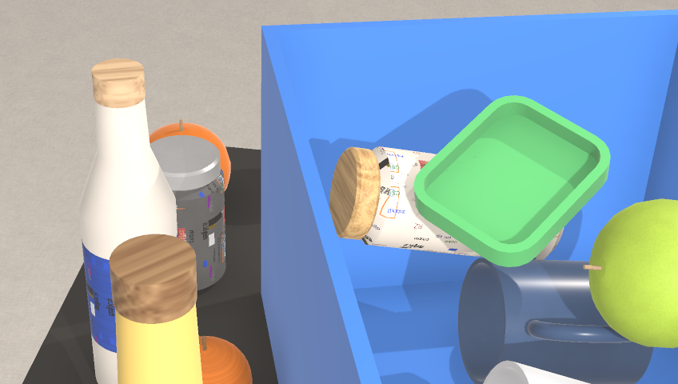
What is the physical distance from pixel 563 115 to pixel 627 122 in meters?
0.051

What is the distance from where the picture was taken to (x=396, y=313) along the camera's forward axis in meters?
0.859

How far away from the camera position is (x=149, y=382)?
41.7 cm

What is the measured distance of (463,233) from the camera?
669 mm

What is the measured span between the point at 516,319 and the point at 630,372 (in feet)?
0.294

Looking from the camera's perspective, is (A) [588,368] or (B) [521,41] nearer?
(A) [588,368]

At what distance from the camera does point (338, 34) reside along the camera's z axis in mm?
763

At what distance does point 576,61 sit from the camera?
2.644ft

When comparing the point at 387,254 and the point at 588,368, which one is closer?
the point at 588,368

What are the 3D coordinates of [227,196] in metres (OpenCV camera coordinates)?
(-0.095, 0.004, 0.987)

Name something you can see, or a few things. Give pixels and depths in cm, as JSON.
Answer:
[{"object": "tray", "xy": [512, 180], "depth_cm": 69.9}]

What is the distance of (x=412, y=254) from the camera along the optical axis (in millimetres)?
874

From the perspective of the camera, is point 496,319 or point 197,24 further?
point 197,24

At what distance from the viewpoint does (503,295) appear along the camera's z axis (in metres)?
0.699

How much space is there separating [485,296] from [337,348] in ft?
0.854

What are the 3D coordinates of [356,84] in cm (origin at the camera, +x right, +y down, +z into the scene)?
(1.2, -7.3, 78.5)

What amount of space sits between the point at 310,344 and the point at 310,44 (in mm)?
229

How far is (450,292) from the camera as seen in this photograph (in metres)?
0.882
